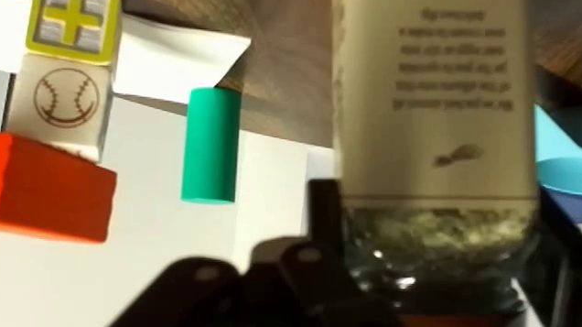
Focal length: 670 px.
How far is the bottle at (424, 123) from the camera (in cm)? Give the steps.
Actual size ≈ 4.3 cm
Edge pixels: (334, 126), (533, 120)
Size in pixels = √((533 - 334)² + (126 - 120)²) = 199 px
Depth = focal length · actual size / size in pixels = 670 · 4.3 / 199 = 14.5 cm
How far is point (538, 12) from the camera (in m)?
0.23
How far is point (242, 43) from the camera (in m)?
0.28
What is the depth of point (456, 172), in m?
0.14
